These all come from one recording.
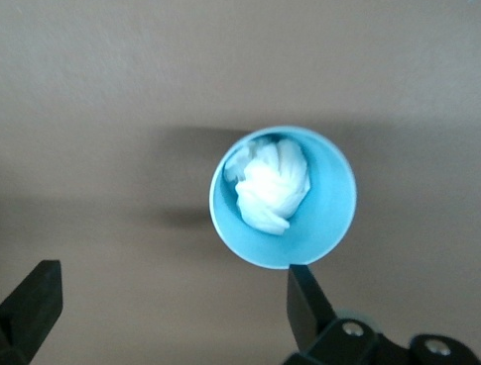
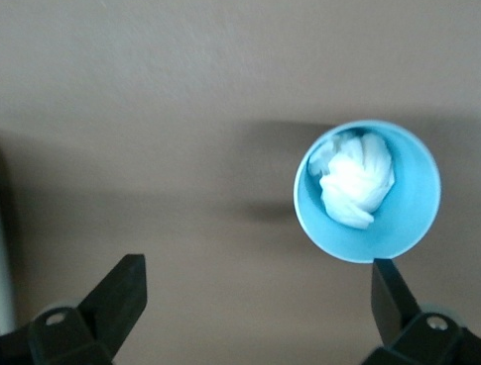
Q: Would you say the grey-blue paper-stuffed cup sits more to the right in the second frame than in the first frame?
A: Yes
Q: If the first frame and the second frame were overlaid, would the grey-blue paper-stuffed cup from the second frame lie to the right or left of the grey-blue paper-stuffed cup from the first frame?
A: Right
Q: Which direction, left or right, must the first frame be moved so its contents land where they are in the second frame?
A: Right
